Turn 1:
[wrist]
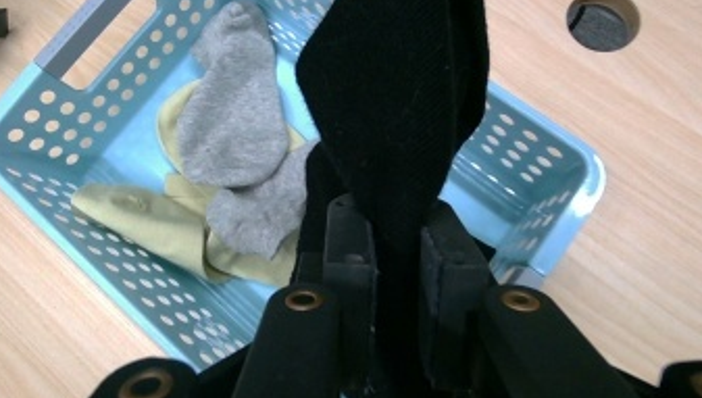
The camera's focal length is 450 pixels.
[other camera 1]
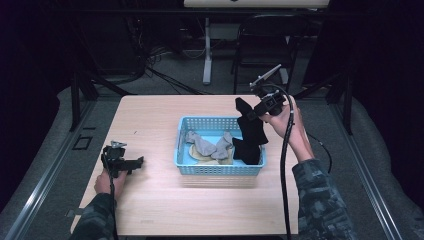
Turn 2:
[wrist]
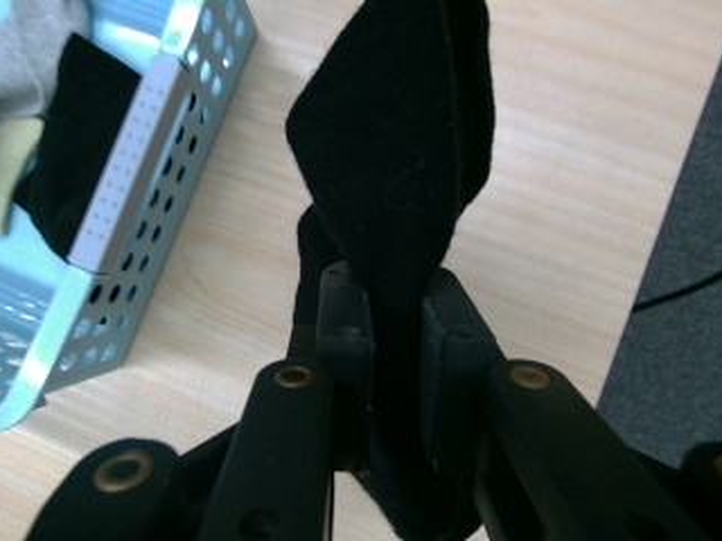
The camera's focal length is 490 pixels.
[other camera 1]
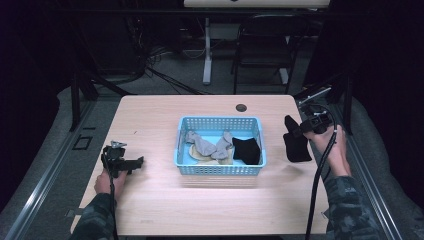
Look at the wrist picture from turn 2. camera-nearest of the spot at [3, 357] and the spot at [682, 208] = The spot at [3, 357]
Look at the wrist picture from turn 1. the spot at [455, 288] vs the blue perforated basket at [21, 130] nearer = The spot at [455, 288]
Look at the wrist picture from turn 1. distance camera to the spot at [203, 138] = 30.3 cm
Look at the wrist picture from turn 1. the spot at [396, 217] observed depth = 9.4 cm
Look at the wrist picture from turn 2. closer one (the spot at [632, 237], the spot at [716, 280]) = The spot at [632, 237]
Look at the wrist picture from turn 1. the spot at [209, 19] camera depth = 33.7 cm
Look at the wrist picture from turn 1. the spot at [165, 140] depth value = 31.7 cm
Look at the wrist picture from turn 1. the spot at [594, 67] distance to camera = 31.5 cm
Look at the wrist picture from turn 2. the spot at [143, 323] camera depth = 24.7 cm
